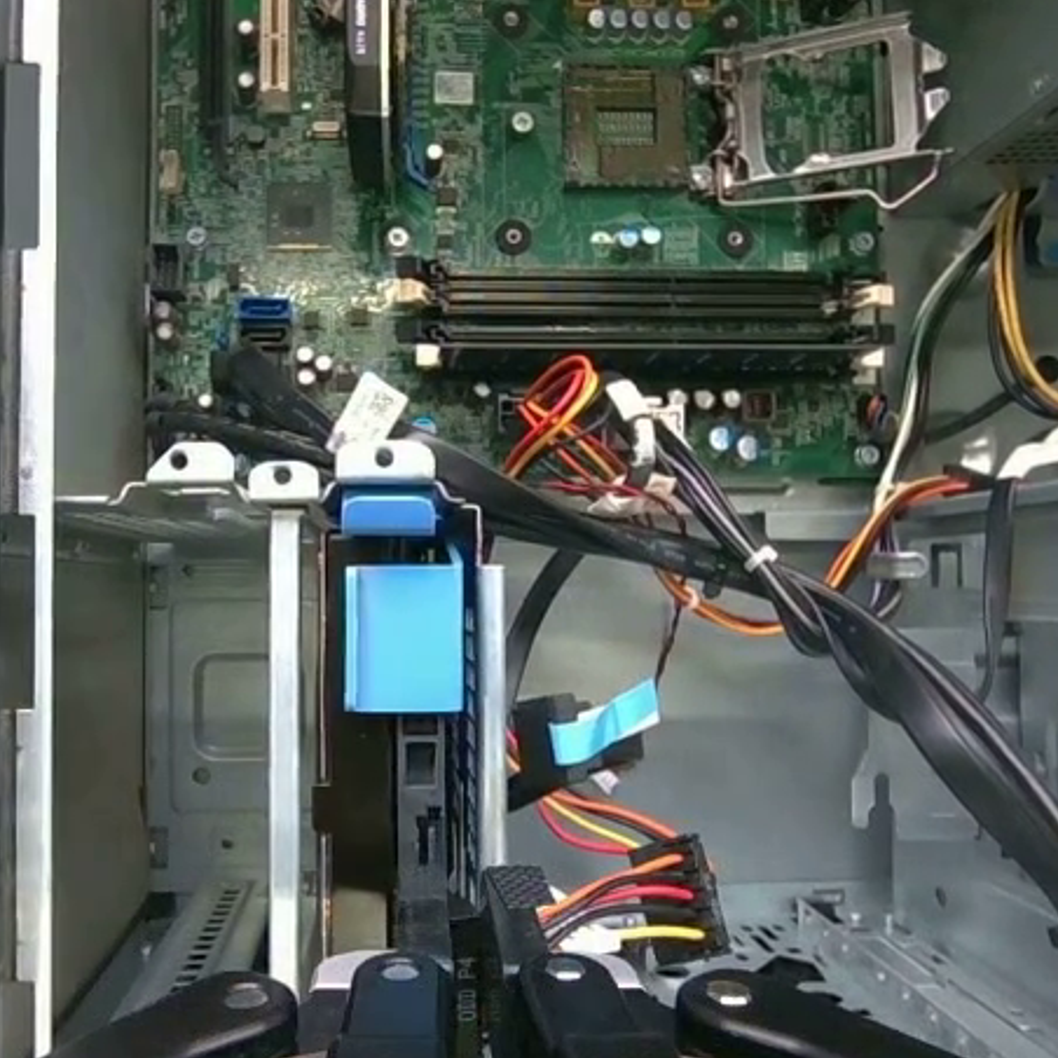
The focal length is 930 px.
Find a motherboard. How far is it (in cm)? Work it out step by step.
Pixel: (436, 186)
Edges: (153, 234), (876, 234)
Span in pixels = 876 - 153 = 723 px
True span: about 24.2 cm
Distance = focal length * true span / span in pixels = 930 * 24.2 / 723 = 31.1 cm
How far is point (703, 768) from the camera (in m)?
0.324
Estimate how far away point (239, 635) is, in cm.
31.8
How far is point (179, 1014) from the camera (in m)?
0.100
